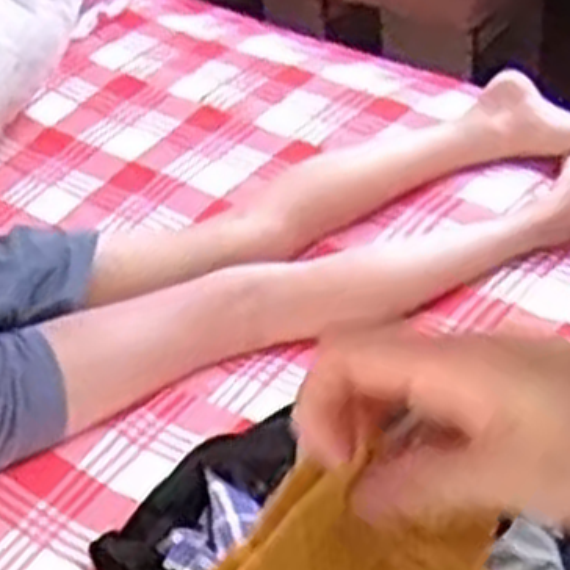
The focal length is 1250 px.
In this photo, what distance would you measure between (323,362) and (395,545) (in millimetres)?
62

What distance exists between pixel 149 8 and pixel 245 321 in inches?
28.18

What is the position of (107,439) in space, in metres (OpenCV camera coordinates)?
(-0.188, 0.163, 1.306)

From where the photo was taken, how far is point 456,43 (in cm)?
215.4

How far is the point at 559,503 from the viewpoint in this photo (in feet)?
1.201

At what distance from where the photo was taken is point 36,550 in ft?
3.978

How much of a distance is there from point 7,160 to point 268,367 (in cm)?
56.9

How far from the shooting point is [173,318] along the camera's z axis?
1340mm

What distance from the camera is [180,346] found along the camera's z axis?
1.342 metres

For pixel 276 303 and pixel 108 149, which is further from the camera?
pixel 108 149

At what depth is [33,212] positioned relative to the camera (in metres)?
1.595

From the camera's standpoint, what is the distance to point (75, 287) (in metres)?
1.360

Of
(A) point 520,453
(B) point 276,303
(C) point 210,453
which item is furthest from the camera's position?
(B) point 276,303

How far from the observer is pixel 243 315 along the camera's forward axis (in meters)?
1.353

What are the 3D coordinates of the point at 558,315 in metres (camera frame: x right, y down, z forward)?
(0.299, 0.034, 1.376)

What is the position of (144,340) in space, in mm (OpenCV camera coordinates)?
(-150, 60, 1334)

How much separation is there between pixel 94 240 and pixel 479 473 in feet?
3.590

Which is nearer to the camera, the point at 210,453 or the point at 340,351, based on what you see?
the point at 340,351

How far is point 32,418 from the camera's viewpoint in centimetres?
128.9

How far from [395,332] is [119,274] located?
3.429 ft

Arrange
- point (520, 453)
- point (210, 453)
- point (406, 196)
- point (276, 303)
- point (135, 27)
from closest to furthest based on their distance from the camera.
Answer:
point (520, 453) < point (210, 453) < point (276, 303) < point (406, 196) < point (135, 27)

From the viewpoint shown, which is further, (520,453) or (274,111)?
(274,111)

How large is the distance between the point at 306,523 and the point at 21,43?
1.364m
